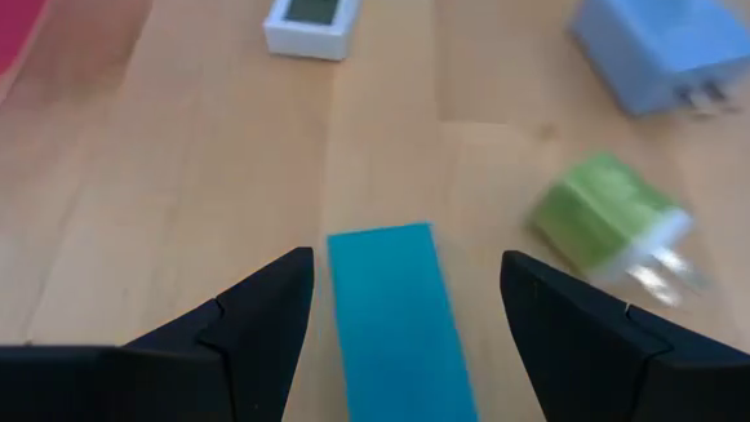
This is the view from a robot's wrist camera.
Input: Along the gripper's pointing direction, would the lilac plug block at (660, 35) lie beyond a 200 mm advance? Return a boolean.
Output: False
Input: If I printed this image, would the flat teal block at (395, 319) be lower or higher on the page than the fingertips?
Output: Lower
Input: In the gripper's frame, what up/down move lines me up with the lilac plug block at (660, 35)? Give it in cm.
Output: Up by 5.8 cm
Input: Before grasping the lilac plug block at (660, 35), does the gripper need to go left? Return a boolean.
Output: False
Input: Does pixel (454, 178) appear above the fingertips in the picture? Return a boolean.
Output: True
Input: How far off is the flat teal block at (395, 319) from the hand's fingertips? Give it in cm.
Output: 2.0 cm
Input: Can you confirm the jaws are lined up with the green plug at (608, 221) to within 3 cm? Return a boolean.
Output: False
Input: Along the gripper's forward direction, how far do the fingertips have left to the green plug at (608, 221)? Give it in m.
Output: 0.016 m
